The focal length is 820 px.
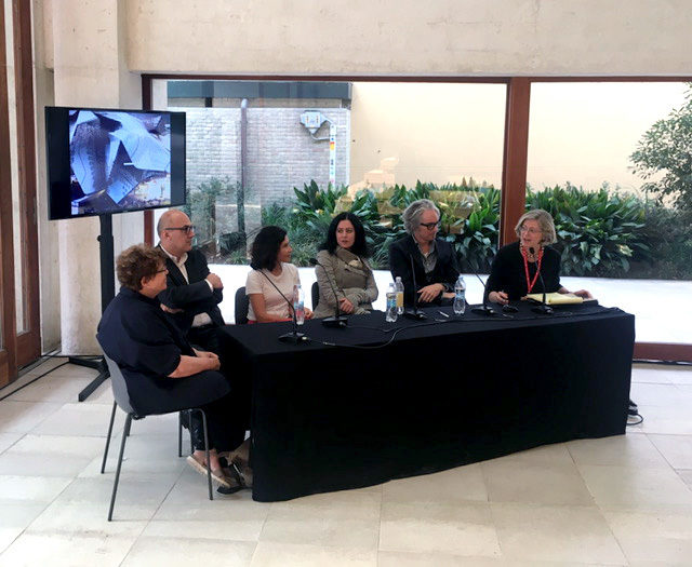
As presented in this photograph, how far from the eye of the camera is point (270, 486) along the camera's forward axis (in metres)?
4.09

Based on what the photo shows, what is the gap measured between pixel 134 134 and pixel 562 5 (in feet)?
11.1

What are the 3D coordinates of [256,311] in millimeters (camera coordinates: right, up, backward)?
(-564, -178, -5180)

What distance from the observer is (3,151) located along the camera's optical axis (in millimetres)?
5996

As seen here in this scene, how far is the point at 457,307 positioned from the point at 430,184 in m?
2.16

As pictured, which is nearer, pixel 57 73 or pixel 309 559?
pixel 309 559

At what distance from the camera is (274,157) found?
7000 mm

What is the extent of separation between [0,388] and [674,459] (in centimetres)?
458

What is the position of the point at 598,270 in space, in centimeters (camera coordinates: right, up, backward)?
(214, 11, -694)

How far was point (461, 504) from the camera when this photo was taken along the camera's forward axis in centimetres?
416

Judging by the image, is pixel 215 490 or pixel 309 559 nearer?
pixel 309 559

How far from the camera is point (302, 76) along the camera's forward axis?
262 inches

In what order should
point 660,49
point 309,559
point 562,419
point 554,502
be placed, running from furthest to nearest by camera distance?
1. point 660,49
2. point 562,419
3. point 554,502
4. point 309,559

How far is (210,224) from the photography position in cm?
715

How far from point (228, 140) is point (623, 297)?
142 inches

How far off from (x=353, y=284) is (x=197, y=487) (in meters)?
1.98

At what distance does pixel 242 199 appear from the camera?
280 inches

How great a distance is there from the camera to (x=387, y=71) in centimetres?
645

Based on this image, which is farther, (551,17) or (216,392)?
(551,17)

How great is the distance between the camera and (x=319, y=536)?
379cm

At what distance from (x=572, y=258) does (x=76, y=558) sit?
4.80 meters

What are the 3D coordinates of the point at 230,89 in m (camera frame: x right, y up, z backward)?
(-0.96, 1.62, -6.84)

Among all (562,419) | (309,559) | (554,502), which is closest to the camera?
(309,559)
